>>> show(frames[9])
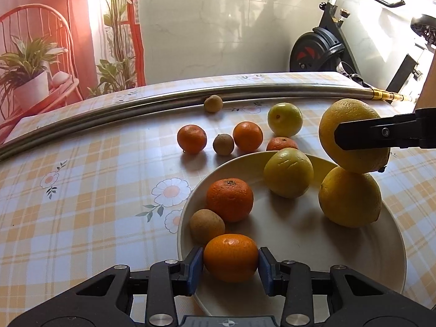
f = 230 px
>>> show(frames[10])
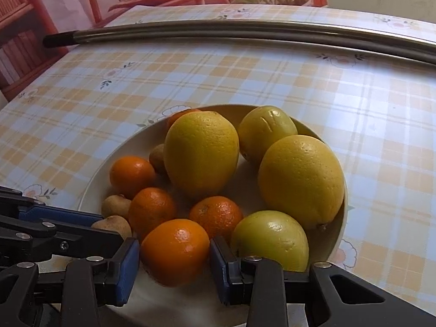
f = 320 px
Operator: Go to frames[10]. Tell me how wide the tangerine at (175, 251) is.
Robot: 3.4 centimeters
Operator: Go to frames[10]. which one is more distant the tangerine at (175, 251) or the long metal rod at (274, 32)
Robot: the long metal rod
